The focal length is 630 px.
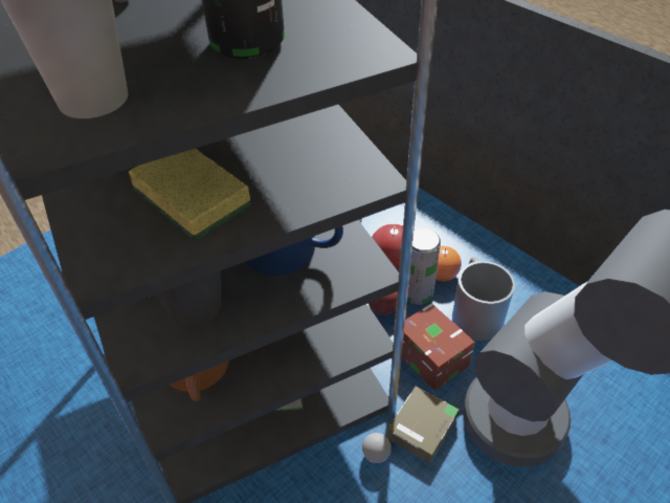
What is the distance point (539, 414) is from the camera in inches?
29.99

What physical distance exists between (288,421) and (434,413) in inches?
8.18

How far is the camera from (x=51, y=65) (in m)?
0.436

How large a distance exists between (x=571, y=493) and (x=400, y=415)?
0.243m

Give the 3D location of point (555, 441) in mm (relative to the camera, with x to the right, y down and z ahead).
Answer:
(296, 255, 857)

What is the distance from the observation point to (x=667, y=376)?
96.3cm

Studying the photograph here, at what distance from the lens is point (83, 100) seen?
45.9 cm

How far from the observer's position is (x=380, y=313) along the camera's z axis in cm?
103.0

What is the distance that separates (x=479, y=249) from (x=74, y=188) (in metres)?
0.737

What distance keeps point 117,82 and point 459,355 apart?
634 millimetres

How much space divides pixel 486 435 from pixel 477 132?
25.09 inches

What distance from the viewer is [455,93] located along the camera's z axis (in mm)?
1258

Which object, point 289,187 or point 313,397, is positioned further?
point 313,397

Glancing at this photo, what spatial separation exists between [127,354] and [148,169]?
0.196m

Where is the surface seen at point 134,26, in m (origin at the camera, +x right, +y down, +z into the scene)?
(-0.180, -0.202, 0.568)

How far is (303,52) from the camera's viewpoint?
0.531 meters

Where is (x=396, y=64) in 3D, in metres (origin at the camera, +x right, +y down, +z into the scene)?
(0.050, -0.151, 0.515)

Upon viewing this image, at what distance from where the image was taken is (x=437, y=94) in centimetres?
129.7

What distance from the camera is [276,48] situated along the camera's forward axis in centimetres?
53.6

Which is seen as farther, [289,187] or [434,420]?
[434,420]
